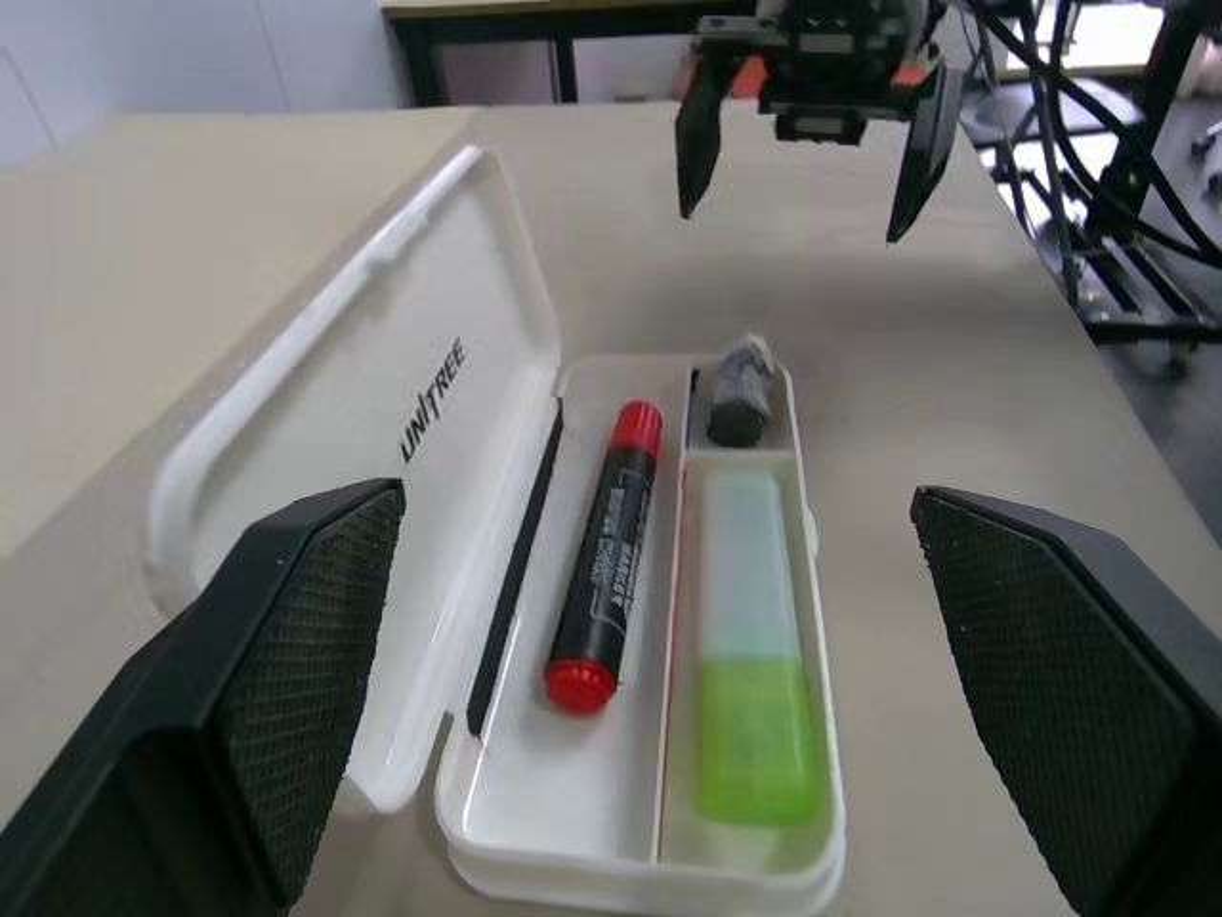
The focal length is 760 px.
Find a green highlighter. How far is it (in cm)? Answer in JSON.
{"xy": [757, 778], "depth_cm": 14.1}
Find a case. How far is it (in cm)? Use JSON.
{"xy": [413, 373], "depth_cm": 17.0}
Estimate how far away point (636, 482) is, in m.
0.211
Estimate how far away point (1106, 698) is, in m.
0.064
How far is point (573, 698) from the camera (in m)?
0.165
